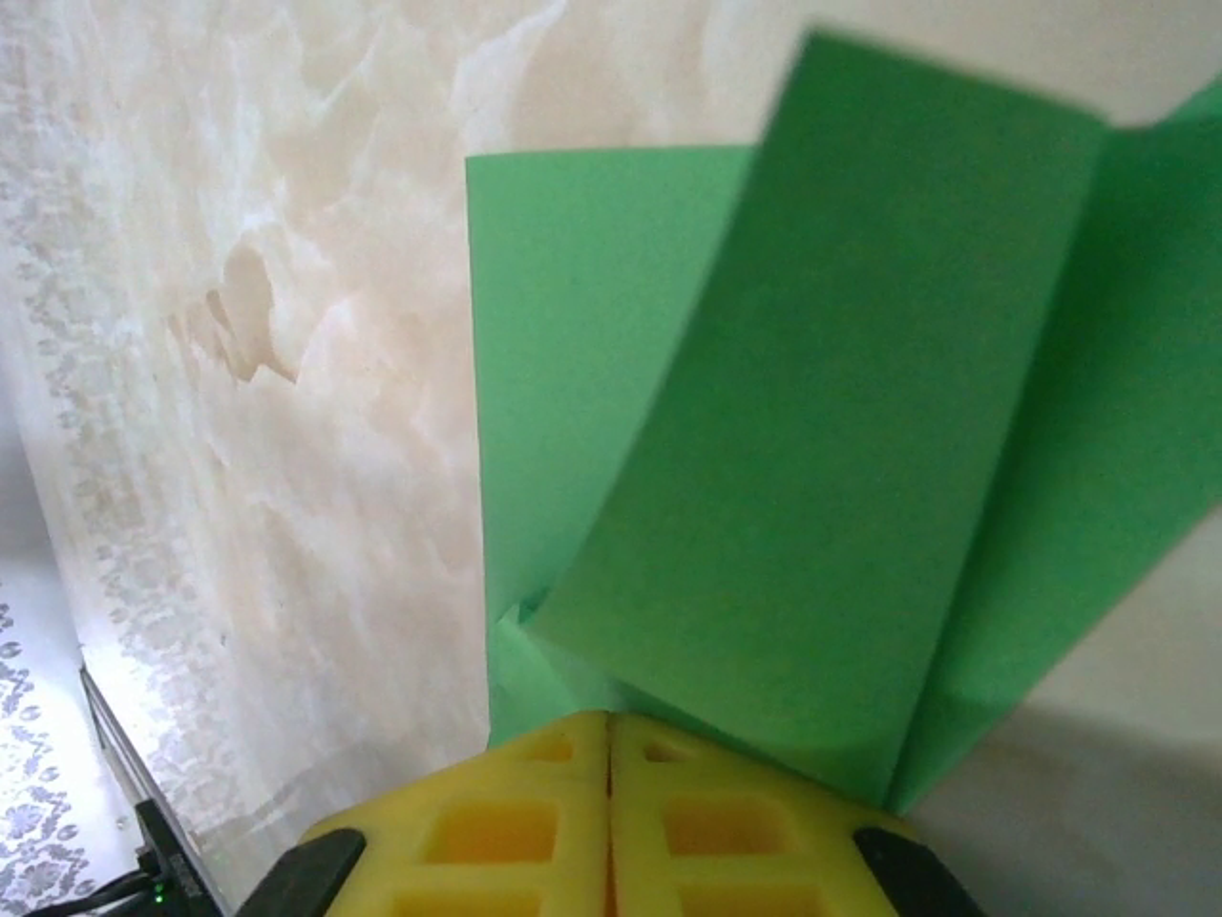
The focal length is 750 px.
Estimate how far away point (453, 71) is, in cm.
8.7
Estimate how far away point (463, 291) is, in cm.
9.6
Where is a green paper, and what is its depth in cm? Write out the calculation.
Position in the image: (760, 577)
Edge pixels: (700, 718), (984, 83)
Size in the image = √((984 − 700)² + (718 − 83)²) = 696 px
Real size ≈ 5.9 cm
Distance = focal length × real size / size in the image = 750 × 5.9 / 696 = 6.4 cm
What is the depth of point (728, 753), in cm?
7.8
